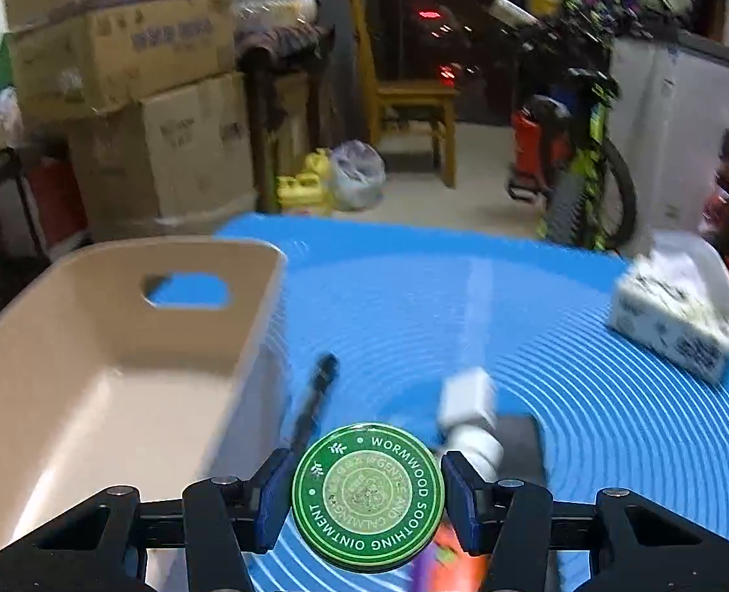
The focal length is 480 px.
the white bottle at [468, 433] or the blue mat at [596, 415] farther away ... The blue mat.
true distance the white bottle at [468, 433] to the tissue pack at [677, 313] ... 25.0 cm.
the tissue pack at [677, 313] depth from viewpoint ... 37.5 cm.
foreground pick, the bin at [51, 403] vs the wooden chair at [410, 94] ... The bin.
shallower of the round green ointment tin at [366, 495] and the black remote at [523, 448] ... The round green ointment tin.
